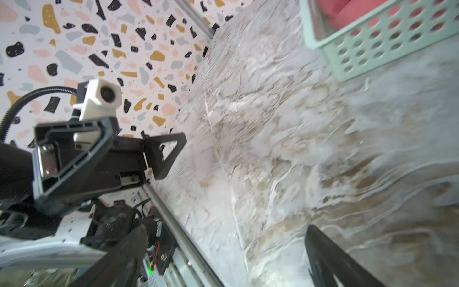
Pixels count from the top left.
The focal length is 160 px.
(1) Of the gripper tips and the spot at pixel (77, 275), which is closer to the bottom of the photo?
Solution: The spot at pixel (77, 275) is nearer the bottom of the photo than the gripper tips.
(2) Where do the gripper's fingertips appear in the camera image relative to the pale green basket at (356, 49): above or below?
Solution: The gripper's fingertips appear below the pale green basket at (356, 49) in the camera image.
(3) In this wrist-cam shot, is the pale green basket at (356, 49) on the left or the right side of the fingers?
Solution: The answer is right.
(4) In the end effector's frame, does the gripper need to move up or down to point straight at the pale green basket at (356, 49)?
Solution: Move up.
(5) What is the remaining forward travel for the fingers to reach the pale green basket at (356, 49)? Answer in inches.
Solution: About 5.8 in.
